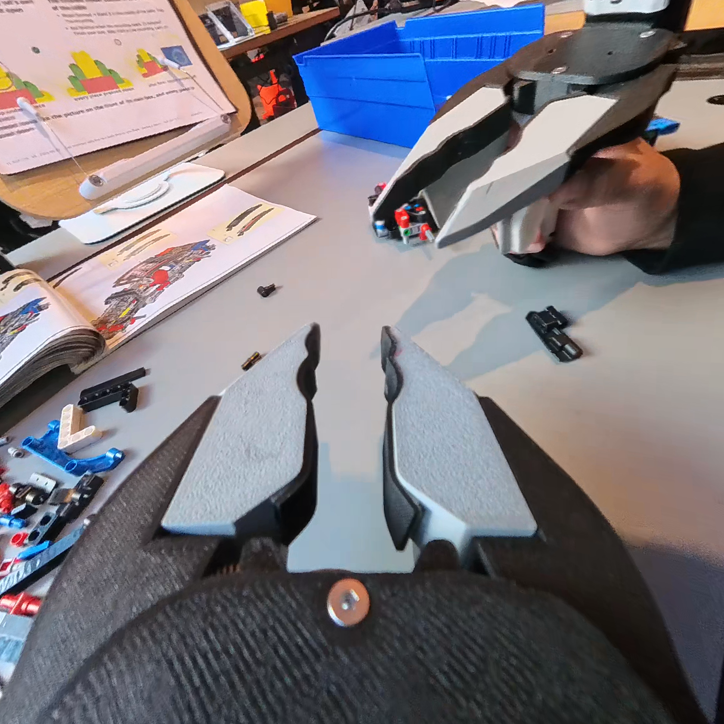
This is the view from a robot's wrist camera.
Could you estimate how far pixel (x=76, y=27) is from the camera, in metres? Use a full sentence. The range from the camera to pixel (x=76, y=27) is 0.369 m.
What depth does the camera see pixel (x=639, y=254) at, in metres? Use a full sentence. The z-distance from the camera to pixel (x=639, y=254) is 0.250 m.
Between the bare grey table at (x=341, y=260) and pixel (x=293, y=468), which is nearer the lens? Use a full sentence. Between pixel (x=293, y=468) and the bare grey table at (x=341, y=260), the lens is nearest to pixel (x=293, y=468).
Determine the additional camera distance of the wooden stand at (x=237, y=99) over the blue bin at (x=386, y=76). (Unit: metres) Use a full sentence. Along the depth axis, the wooden stand at (x=237, y=99) lies beyond the blue bin at (x=386, y=76) by 0.064 m.
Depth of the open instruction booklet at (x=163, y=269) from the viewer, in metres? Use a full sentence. Along the camera's viewing axis, the open instruction booklet at (x=163, y=269) is 0.356 m out.
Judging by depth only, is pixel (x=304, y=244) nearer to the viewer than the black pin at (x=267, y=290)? No
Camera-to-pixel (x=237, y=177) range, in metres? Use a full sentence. The estimated depth of pixel (x=237, y=177) from the camera is 0.526 m.
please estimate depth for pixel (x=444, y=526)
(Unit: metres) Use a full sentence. In camera coordinates, pixel (x=444, y=526) has a depth of 0.065 m.
